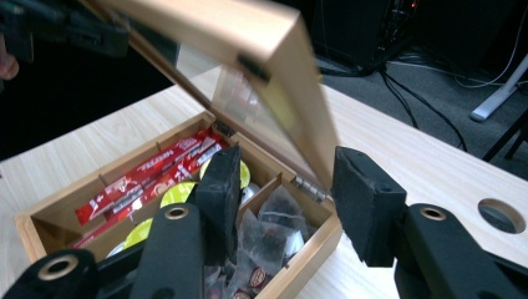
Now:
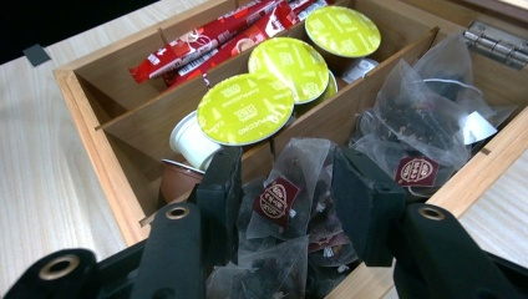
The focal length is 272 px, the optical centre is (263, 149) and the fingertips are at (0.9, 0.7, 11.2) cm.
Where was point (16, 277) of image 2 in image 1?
out of view
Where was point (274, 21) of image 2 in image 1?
[181, 169]
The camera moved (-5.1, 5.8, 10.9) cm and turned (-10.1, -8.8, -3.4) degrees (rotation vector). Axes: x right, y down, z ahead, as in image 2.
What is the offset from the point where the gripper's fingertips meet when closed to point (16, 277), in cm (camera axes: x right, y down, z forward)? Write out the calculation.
In image 1: out of view, so can't triangulate
Depth by eye ≈ 18.4 cm
Right of the camera = (x - centre x) * depth / focal length = (16 - 263) * 18.4 / 272 = -16.7 cm
Down from the camera = (y - centre y) * depth / focal length = (277 - 149) * 18.4 / 272 = 8.7 cm
From the fingertips = (right, down, depth) - fingertips = (-16.7, 8.7, 18.4) - (0.9, 0.7, 11.2) = (-17.6, 8.0, 7.2) cm
Is that point where the fingertips would close? no
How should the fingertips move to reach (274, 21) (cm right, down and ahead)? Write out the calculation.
In image 1: (181, 169)
Lens distortion: small
Corrected for the turn = (181, 169) rotated by (10.1, 8.8, 3.4) degrees = (225, 117)
Shift in y = 117 - 21 = 96 px
Pixels from centre = 117 - 149 = -32 px
Depth = (focal length * move down - pixels from centre * move ahead) / shift = (272 * 5.8 - (-32) * 10.9) / 96 = (1577.6 - (-348.8)) / 96 = 1926.4 / 96 = 20.1 cm
Right of the camera = (x - centre x) * depth / focal length = (274 - 263) * 20.1 / 272 = 0.8 cm
Down from the camera = (y - centre y) * depth / focal length = (21 - 149) * 20.1 / 272 = -9.5 cm
From the fingertips = (right, down, depth) - fingertips = (0.8, -9.5, 20.1) - (0.9, 0.7, 11.2) = (-0.1, -10.2, 8.9) cm
Is that point where the fingertips would close? no
